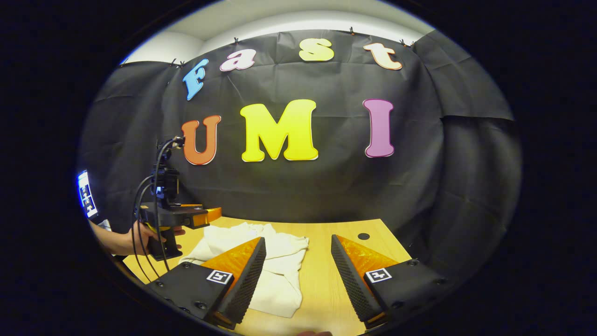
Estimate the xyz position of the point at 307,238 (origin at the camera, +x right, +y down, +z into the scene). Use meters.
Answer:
(0.032, 0.312, 0.563)

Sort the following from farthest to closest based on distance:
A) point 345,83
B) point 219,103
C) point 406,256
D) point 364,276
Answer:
point 219,103, point 345,83, point 406,256, point 364,276

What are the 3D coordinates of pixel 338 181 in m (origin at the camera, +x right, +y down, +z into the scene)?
(0.177, 0.049, 0.664)

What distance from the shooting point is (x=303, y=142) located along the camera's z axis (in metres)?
0.64

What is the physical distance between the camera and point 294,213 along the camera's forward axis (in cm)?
72.2

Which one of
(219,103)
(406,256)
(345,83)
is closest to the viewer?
(406,256)

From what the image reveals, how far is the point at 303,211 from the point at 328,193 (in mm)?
161

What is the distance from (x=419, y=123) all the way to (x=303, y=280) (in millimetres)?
918

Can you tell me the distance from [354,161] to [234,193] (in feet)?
2.05

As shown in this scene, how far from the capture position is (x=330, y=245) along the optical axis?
0.52 meters

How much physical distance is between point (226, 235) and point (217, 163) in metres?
0.42

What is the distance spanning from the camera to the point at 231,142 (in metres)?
0.68

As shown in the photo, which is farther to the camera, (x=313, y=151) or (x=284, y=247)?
(x=313, y=151)

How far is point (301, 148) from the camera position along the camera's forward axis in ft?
2.12

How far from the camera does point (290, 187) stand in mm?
693

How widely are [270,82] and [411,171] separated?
0.88 meters

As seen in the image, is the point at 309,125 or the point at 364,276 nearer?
the point at 364,276

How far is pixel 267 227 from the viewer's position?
63.4 centimetres

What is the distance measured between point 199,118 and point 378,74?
1.02 metres

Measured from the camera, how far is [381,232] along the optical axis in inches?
21.91

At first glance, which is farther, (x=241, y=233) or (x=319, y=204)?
(x=319, y=204)

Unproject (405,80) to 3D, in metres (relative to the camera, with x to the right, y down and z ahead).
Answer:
(0.585, -0.579, 0.512)

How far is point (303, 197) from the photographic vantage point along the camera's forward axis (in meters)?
0.70
